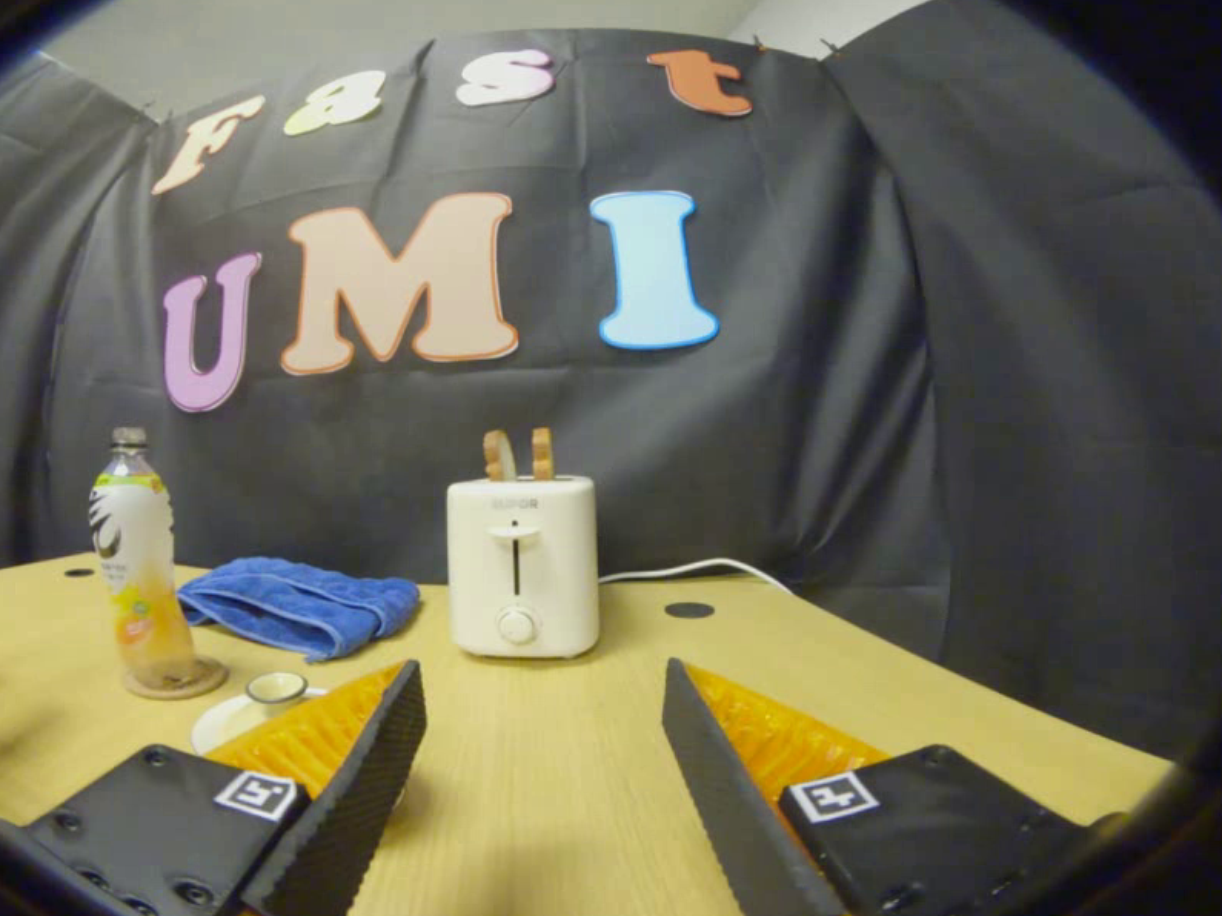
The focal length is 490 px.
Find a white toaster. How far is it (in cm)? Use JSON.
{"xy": [518, 518], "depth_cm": 42.8}
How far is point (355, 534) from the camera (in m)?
0.78
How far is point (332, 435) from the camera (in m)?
0.77
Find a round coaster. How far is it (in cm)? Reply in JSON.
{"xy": [211, 672], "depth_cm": 32.7}
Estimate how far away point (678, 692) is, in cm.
13.0
